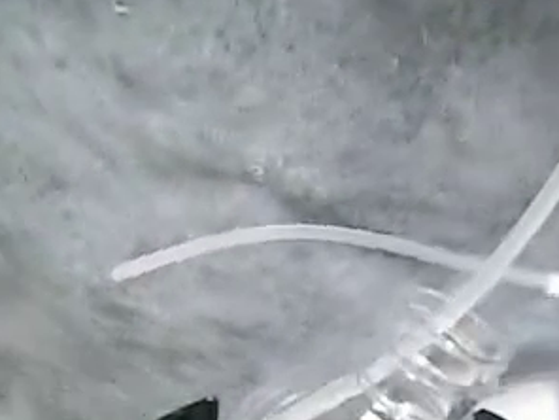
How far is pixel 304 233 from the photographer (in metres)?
0.180

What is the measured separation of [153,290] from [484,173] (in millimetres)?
75

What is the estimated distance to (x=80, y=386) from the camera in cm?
19.7

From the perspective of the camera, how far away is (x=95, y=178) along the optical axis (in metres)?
0.176

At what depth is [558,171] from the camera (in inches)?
6.90

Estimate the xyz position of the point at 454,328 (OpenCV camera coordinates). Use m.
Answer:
(0.040, 0.027, 0.191)

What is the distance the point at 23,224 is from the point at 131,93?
37 mm

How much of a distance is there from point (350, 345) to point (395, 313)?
0.043 ft

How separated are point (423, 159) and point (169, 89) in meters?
0.052

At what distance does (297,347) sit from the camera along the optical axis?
19.3 centimetres

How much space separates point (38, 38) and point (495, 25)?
0.279 ft

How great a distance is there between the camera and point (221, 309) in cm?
18.9

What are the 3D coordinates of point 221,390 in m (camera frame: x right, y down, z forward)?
(-0.014, 0.042, 0.199)

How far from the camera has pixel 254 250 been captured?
18.3 cm

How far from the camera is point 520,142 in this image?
173mm

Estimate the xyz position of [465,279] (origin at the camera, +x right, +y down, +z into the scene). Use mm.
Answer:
(41, 15, 185)

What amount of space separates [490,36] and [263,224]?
0.059 m

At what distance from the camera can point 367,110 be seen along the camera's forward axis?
17.0 cm
